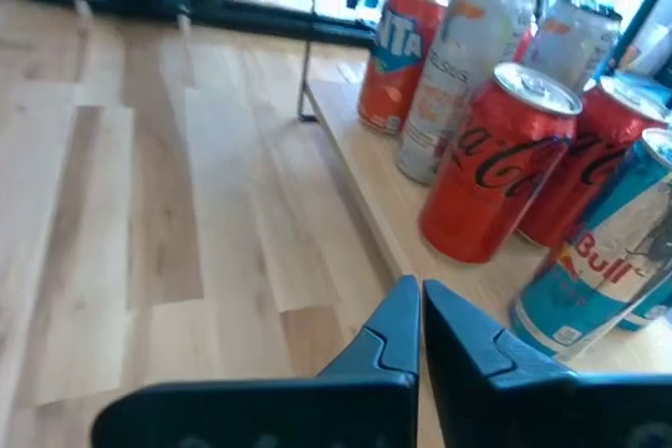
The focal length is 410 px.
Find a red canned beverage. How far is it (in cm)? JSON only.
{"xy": [412, 18], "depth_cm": 31.6}
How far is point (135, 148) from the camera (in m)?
0.345
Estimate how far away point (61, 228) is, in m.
0.269
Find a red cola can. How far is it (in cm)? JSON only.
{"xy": [514, 136], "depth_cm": 21.7}
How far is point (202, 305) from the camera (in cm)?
26.1
